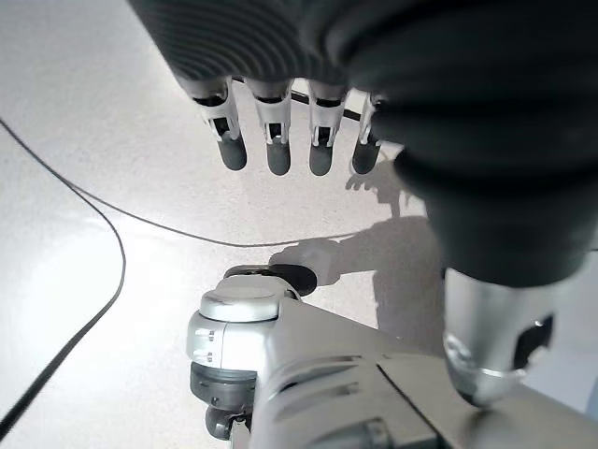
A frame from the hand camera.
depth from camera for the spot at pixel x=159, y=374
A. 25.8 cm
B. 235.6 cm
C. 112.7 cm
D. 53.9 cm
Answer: D. 53.9 cm
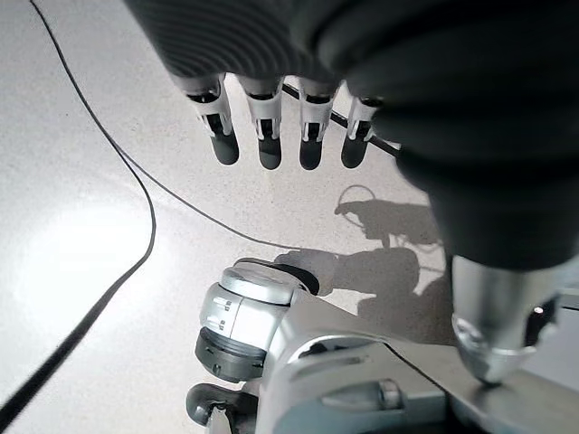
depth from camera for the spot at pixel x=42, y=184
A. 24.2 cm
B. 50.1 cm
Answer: B. 50.1 cm
